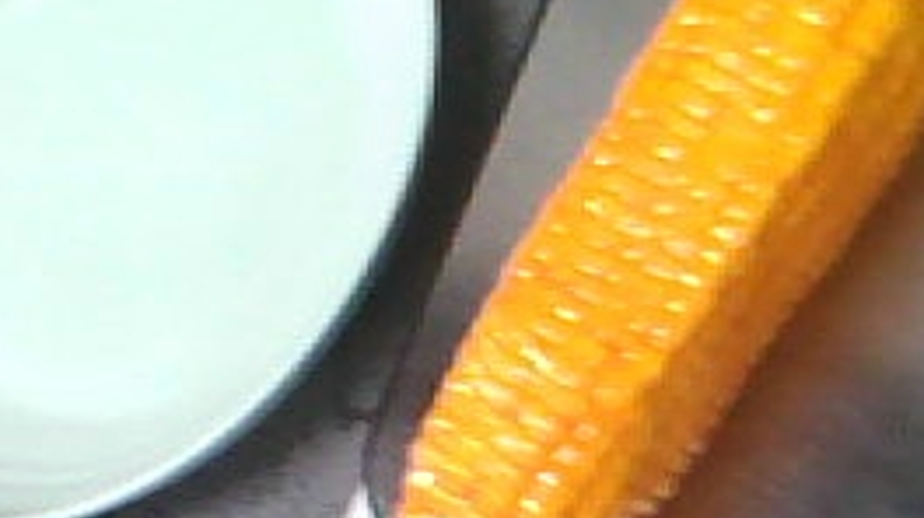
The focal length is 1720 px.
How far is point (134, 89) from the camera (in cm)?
43.0
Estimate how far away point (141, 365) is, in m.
0.391
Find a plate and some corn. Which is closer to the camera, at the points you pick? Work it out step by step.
Plate: pixel (78, 159), depth: about 42.9 cm
Corn: pixel (792, 71), depth: about 26.9 cm
Compare the depths: 26.9 < 42.9
Closer: corn
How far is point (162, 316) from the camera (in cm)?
39.5
